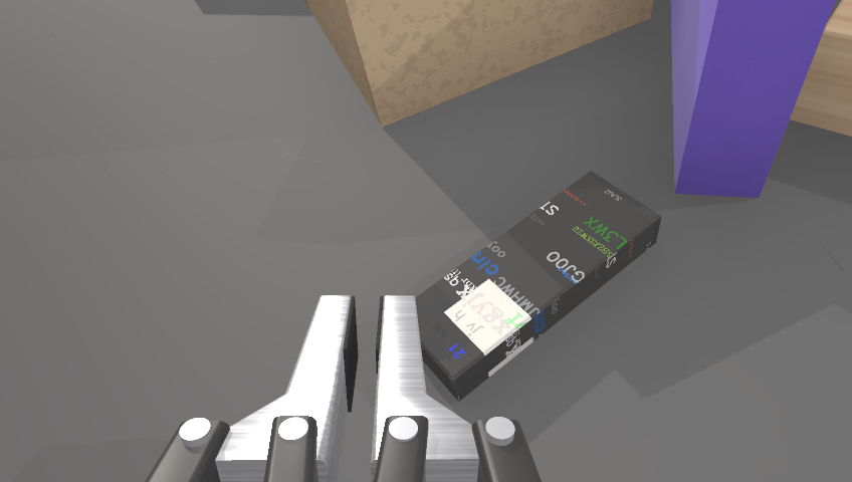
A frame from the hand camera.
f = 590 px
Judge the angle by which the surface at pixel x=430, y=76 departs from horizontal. 90°
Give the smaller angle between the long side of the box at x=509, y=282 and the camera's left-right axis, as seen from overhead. 37°
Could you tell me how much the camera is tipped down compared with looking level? 50°
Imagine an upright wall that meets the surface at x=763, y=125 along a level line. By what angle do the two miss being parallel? 0°
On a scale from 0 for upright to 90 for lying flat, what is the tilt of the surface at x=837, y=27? 89°
